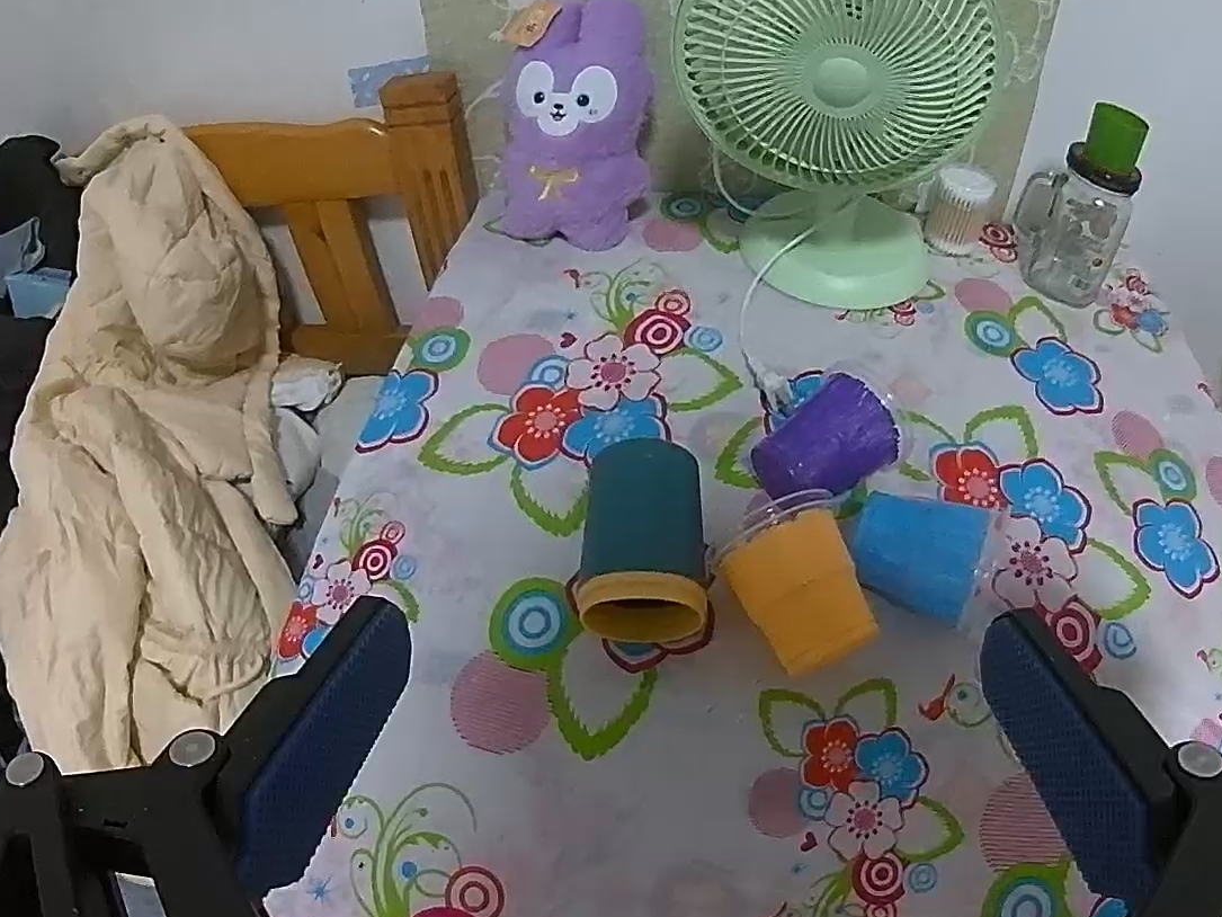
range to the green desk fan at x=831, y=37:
37 cm.
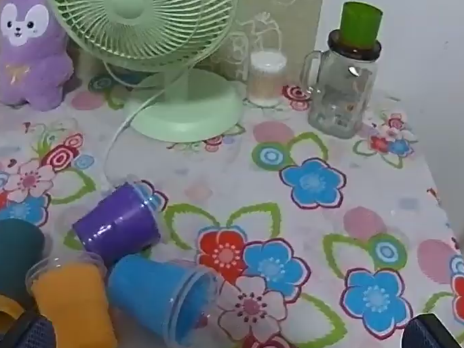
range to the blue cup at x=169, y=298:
33 cm.
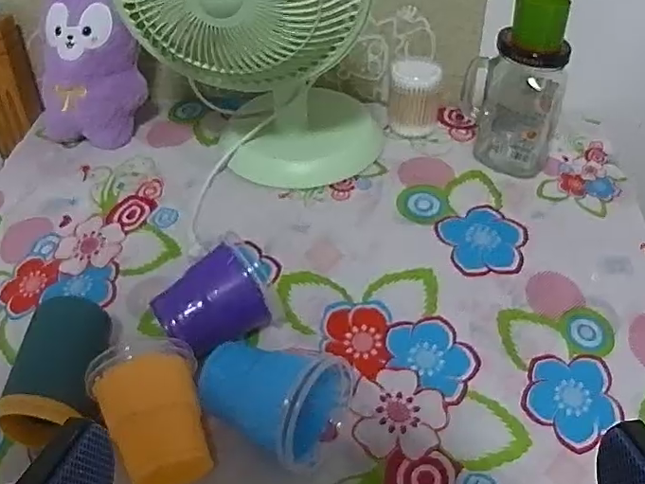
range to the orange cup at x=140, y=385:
33 cm.
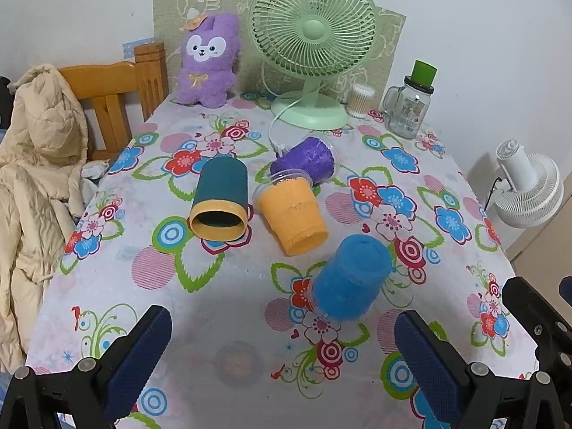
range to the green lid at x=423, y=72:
45 cm.
